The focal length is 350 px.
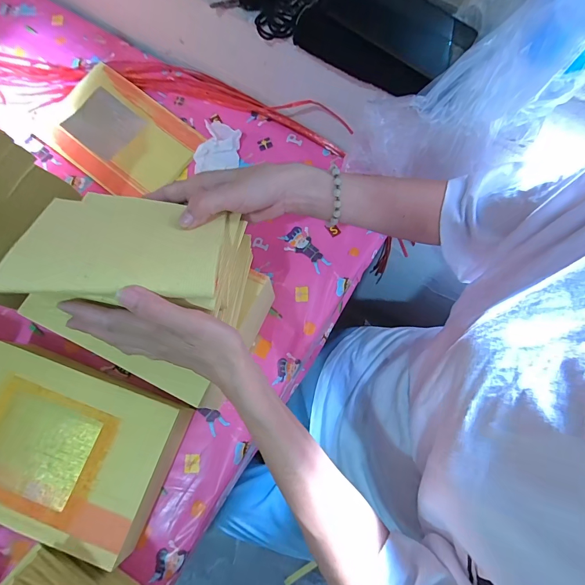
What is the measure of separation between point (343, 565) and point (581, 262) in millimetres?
278

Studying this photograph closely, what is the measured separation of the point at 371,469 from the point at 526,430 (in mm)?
329

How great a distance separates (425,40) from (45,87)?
583 mm

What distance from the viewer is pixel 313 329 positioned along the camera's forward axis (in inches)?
18.25

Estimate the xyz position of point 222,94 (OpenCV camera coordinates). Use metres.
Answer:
(-0.112, -0.317, 0.556)

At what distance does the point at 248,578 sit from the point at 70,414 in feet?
3.151

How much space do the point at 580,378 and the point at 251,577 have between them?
1.183 m

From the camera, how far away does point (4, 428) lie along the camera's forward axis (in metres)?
0.377

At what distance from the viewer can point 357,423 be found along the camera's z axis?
53.6cm

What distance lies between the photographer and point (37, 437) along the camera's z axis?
37.6 cm

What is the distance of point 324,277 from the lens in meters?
0.482

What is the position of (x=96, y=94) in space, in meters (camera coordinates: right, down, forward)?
(-0.313, -0.316, 0.556)

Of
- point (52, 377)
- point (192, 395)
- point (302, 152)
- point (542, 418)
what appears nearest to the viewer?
point (542, 418)

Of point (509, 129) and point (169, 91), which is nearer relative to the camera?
point (509, 129)

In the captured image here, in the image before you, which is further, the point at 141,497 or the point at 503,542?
the point at 141,497

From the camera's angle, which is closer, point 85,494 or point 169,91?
point 85,494

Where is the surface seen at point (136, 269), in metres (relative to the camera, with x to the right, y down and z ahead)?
(-0.122, -0.018, 0.271)

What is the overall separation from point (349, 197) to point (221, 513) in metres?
0.570

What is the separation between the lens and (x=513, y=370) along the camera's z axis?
23.3cm

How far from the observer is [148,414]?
387mm

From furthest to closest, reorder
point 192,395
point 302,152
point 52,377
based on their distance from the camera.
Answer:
1. point 302,152
2. point 52,377
3. point 192,395

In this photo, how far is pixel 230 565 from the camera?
1024mm

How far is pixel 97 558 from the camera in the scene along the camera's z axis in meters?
0.342
